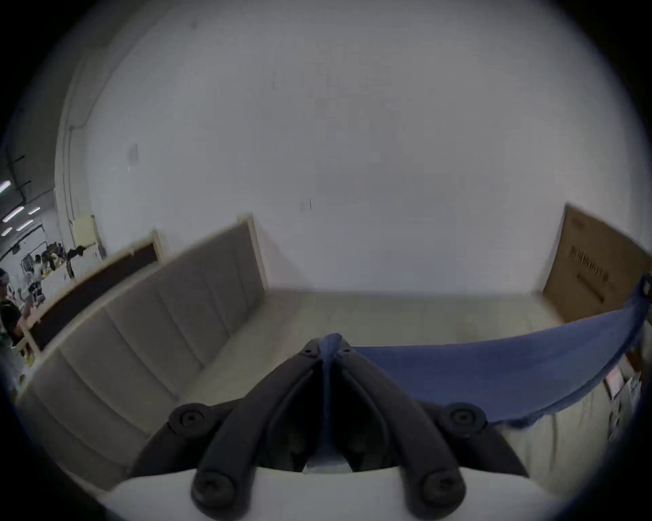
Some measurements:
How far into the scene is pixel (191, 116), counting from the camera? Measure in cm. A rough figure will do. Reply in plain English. That's 63 centimetres.
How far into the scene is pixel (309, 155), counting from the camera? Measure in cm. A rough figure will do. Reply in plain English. Around 64 centimetres.
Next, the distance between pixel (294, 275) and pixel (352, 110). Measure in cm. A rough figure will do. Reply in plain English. About 73 centimetres apart.
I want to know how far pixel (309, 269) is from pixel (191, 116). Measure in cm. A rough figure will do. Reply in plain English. Just about 100 centimetres.
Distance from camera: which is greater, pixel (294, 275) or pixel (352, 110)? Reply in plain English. Pixel (294, 275), I'd say.
